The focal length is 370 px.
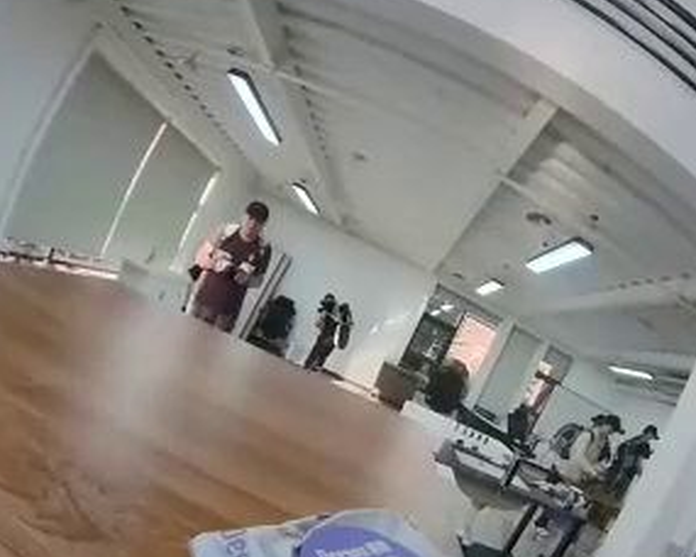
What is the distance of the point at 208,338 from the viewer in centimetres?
91.0

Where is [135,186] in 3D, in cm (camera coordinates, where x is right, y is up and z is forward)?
(-257.3, 119.1, 458.9)

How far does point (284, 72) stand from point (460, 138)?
151.2cm

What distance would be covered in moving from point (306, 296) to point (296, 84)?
2428mm

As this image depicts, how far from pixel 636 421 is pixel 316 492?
15.031 feet

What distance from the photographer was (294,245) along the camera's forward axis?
4991mm

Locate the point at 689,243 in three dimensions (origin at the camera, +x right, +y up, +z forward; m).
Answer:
(2.456, 0.452, 2.082)

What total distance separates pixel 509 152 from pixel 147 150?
13.633 ft

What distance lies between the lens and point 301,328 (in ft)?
15.72

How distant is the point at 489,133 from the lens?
260.3 cm

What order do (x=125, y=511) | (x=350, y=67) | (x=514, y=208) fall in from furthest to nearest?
(x=514, y=208), (x=350, y=67), (x=125, y=511)

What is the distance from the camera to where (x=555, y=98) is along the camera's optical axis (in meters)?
1.66

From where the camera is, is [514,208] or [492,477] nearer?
[492,477]

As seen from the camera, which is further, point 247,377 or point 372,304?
point 372,304

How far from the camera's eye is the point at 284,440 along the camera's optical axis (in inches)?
18.79

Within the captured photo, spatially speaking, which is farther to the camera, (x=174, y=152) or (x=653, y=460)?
(x=174, y=152)

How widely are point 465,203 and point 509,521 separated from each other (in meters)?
3.06

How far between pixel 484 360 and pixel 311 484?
3.92m

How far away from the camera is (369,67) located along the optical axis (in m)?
2.73

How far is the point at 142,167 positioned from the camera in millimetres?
4596

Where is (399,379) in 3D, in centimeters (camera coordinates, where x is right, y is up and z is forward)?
(56.6, -115.1, 412.6)

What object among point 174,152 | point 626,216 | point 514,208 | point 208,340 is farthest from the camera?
point 174,152

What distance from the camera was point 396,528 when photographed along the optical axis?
273 mm
